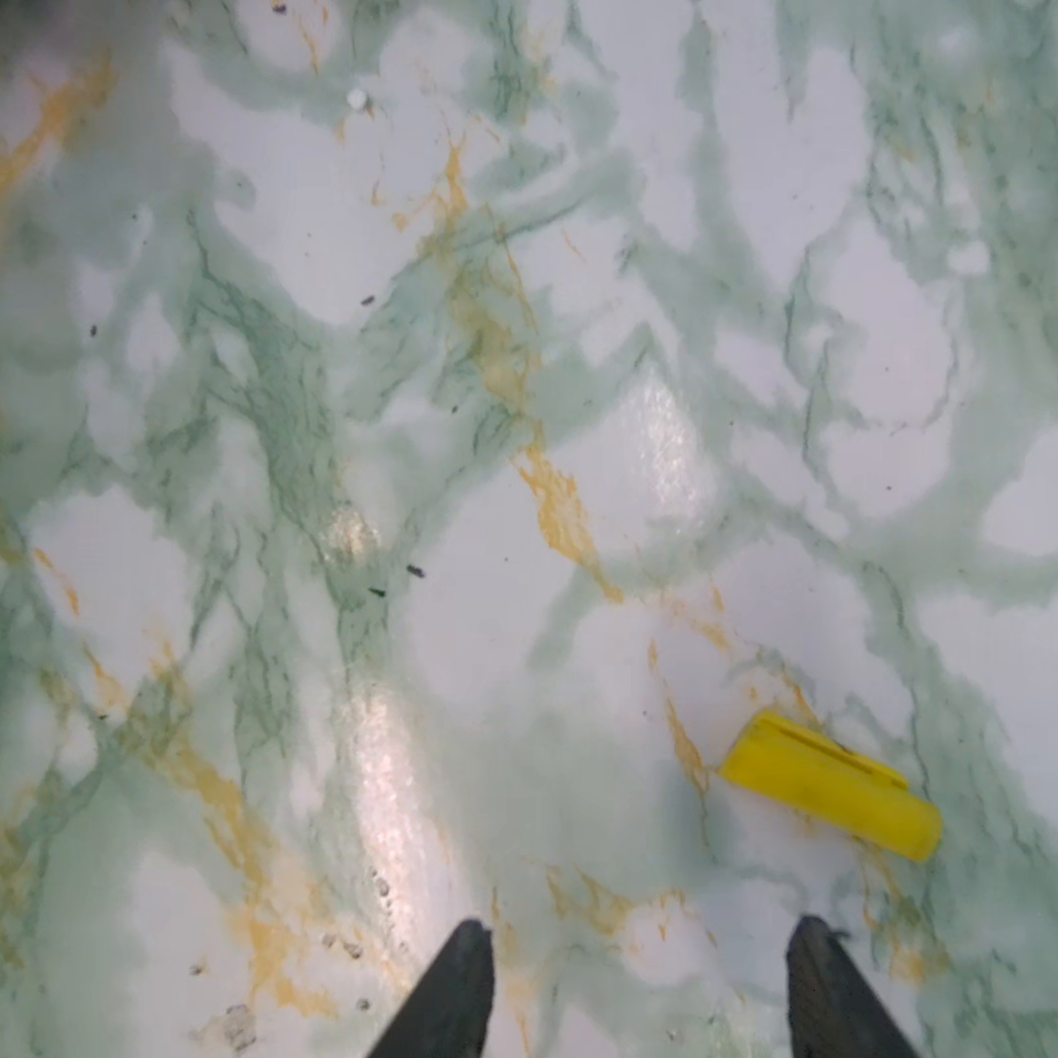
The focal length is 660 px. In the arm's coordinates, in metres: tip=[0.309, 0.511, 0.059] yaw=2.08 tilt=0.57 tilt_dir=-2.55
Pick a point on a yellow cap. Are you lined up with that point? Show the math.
Yellow cap: at (833, 787)
Where the gripper would land: (633, 862)
Offset right in the picture ≈ 0.038 m
Offset up in the picture ≈ 0.017 m
Picture right, in the arm's axes = (cos(yaw), sin(yaw)) = (cos(2.08), sin(2.08)) = (-0.487, 0.873)
Picture up, in the arm's axes = (-sin(yaw), cos(yaw)) = (-0.873, -0.487)
Move = offset right × picture right + offset up × picture up = 0.038 × (-0.487, 0.873) + 0.017 × (-0.873, -0.487) = (-0.033, 0.025) m
Target = tip + move = (0.309, 0.511) + (-0.033, 0.025) = (0.276, 0.536) m
Length of the move = √((-0.033)² + 0.025²) = 0.041 m
Lined up (within 0.02 m)? 0.041 ≥ 0.02, so no
